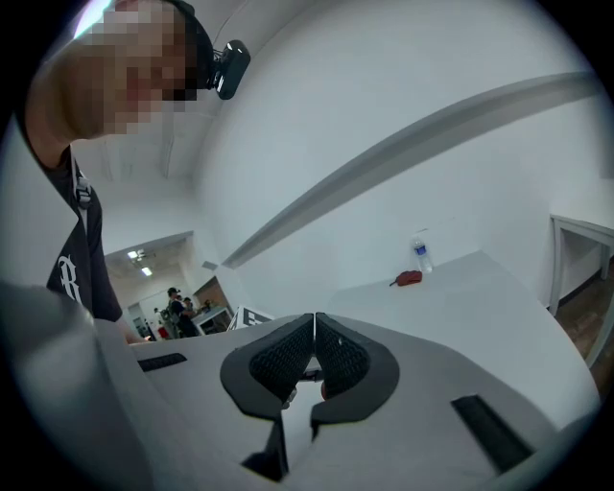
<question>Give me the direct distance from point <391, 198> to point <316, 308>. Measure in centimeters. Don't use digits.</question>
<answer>ninety-four centimetres</answer>
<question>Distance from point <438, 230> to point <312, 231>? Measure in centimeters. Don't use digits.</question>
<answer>seventy-one centimetres</answer>
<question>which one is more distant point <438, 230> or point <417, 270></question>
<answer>point <417, 270></answer>
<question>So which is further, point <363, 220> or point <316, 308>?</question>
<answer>point <316, 308></answer>
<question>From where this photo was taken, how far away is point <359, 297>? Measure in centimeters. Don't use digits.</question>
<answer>seventy-five centimetres</answer>
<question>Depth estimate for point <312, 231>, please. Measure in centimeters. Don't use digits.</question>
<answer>ninety-two centimetres</answer>
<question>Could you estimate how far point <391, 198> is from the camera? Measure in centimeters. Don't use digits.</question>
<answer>sixty-five centimetres</answer>
